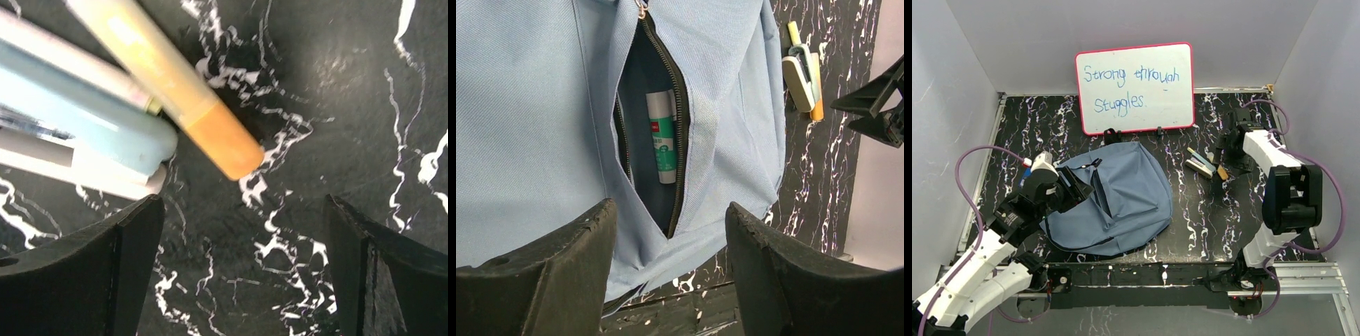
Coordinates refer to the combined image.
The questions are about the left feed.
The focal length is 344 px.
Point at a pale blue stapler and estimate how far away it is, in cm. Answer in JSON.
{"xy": [58, 130], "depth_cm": 16.2}
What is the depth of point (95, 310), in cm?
8.6
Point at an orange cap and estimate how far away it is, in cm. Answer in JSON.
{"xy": [224, 140], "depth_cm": 17.3}
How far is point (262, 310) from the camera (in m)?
0.268
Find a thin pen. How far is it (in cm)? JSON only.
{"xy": [18, 39], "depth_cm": 15.3}
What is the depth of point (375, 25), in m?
0.163
